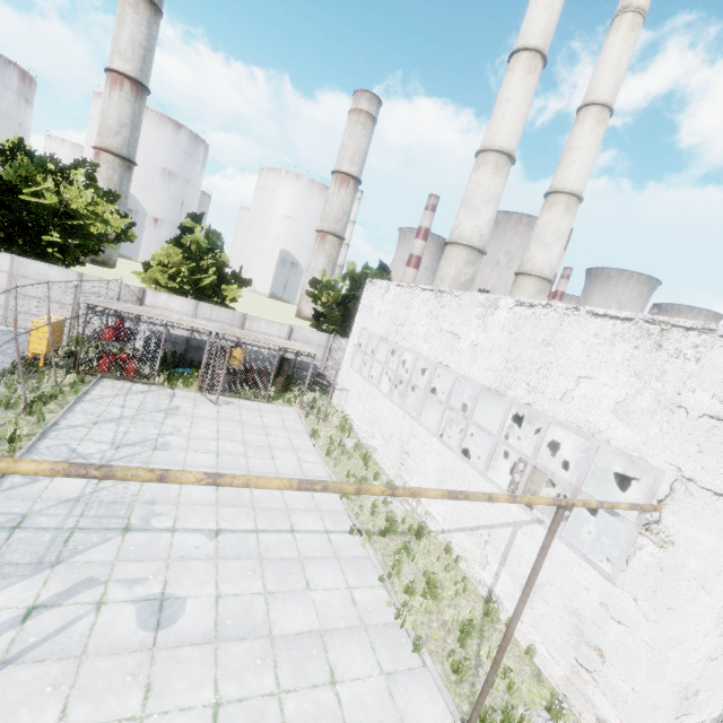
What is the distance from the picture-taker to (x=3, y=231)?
66.2 ft

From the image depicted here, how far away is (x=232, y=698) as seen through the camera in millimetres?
5750

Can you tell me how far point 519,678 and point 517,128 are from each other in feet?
91.1

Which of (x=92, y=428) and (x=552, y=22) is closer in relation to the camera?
(x=92, y=428)

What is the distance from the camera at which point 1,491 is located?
8391mm

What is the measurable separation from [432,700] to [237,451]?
30.9ft

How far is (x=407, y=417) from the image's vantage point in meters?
14.8

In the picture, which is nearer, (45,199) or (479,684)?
(479,684)

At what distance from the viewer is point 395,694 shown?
21.5ft

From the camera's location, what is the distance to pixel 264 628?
704cm

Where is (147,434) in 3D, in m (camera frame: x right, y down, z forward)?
(-7.53, 2.56, 12.72)

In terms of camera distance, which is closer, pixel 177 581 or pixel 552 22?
pixel 177 581

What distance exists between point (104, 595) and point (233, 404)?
11251mm

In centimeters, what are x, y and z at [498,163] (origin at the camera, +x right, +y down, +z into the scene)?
(895, -1292, 2356)

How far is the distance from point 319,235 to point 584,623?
225ft

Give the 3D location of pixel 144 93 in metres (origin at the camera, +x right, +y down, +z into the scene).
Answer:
(-33.01, -40.73, 54.88)

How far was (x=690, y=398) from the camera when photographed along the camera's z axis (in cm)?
658

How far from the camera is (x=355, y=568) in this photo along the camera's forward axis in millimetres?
9328

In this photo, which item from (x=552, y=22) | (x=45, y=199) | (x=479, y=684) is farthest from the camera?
(x=552, y=22)

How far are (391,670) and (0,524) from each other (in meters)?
8.53

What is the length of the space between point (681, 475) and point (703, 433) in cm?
83

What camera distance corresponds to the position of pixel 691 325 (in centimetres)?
679

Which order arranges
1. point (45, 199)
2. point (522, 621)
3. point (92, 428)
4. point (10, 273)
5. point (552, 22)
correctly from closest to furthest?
point (522, 621)
point (92, 428)
point (10, 273)
point (45, 199)
point (552, 22)
